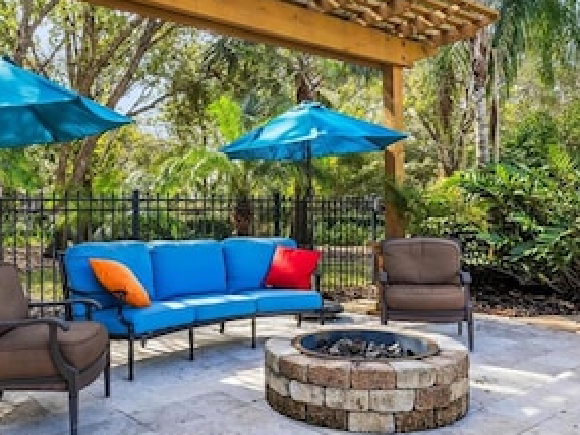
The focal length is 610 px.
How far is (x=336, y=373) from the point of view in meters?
3.45

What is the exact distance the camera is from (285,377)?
3.64m

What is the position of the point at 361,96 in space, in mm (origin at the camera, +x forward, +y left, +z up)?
(20952, -2391, 4125)

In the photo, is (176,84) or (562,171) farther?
(176,84)

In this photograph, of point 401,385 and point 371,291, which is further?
point 371,291

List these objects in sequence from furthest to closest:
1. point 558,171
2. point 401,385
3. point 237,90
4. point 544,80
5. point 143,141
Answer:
point 143,141 → point 237,90 → point 544,80 → point 558,171 → point 401,385

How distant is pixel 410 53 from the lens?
7845mm

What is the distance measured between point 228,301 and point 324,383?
1649 mm

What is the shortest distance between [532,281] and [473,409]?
14.2 feet

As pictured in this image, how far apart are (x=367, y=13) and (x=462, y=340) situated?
3602mm

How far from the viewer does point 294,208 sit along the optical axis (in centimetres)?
895

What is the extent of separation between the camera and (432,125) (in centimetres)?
1943

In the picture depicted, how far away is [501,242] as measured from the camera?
24.8 feet

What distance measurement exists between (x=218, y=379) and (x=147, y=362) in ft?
2.50

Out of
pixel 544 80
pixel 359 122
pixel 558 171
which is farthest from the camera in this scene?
pixel 544 80

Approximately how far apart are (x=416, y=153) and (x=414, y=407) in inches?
739

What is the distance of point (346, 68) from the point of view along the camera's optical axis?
12.7 metres

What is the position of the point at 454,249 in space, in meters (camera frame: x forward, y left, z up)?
(5.90, -1.55, -0.30)

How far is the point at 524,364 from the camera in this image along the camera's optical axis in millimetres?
4924

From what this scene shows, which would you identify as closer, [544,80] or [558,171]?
[558,171]

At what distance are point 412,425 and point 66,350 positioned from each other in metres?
1.97

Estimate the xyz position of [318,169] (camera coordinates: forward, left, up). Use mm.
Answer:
(9537, -428, 744)

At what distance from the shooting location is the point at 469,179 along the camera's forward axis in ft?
26.2
